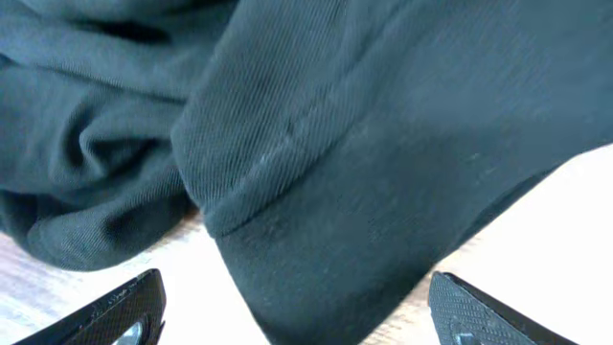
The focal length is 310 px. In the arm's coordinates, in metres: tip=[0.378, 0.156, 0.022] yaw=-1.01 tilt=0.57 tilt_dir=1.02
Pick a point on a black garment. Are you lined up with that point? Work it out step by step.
Black garment: pixel (351, 124)
Where the gripper would land: (315, 273)
Gap right in the picture ≈ 0.014 m
Gap up in the picture ≈ 0.052 m
Picture right, in the arm's axes = (cos(yaw), sin(yaw)) = (cos(-1.01), sin(-1.01)) = (0.532, -0.847)
Picture up, in the arm's axes = (-sin(yaw), cos(yaw)) = (0.847, 0.532)
Move = gap right × picture right + gap up × picture up = 0.014 × (0.532, -0.847) + 0.052 × (0.847, 0.532) = (0.051, 0.016) m
Goal = tip + move = (0.378, 0.156) + (0.051, 0.016) = (0.429, 0.172) m
Distance to move = √(0.051² + 0.016²) = 0.053 m
Lined up (within 0.02 m)? 0.053 ≥ 0.02, so no
